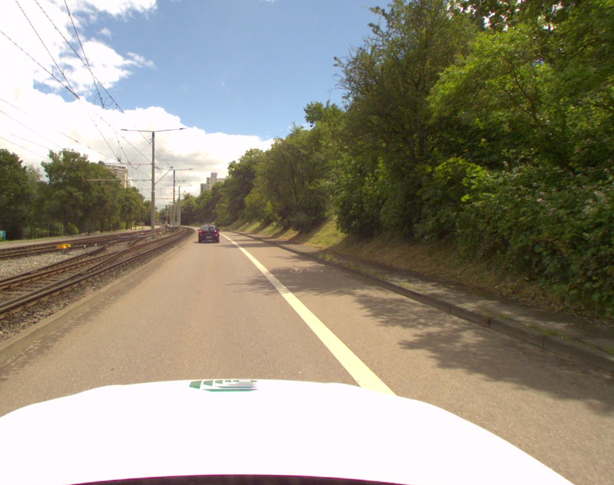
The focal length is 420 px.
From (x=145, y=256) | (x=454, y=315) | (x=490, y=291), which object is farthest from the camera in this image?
(x=145, y=256)

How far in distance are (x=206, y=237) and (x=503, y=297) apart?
86.0 ft

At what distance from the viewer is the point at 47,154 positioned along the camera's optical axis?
45.0m

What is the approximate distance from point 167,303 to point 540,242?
6704mm

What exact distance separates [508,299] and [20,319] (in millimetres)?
8260

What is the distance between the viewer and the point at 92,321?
20.2ft

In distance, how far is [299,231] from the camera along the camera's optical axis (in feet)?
111

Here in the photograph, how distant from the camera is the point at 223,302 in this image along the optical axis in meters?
8.19

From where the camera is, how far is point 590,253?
7.07 m

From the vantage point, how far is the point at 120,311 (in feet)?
22.9

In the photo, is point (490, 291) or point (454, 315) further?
point (490, 291)

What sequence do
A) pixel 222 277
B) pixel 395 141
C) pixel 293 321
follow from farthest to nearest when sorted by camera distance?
pixel 395 141 → pixel 222 277 → pixel 293 321

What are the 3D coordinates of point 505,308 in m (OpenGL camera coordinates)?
(2.93, -0.98, -7.38)

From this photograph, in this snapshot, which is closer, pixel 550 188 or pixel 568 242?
pixel 568 242

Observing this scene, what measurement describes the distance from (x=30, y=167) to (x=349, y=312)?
6963 cm

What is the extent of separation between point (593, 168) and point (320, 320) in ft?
19.6

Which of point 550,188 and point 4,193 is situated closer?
point 550,188

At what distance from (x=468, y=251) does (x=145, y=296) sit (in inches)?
312

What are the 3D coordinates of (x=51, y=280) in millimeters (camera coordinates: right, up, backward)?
(-7138, -1083, -10508)

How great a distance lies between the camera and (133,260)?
53.3 feet

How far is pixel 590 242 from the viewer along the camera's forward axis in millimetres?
6974

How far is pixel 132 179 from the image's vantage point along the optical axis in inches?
1522

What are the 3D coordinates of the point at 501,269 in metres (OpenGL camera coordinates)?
(3.80, -0.52, -9.67)
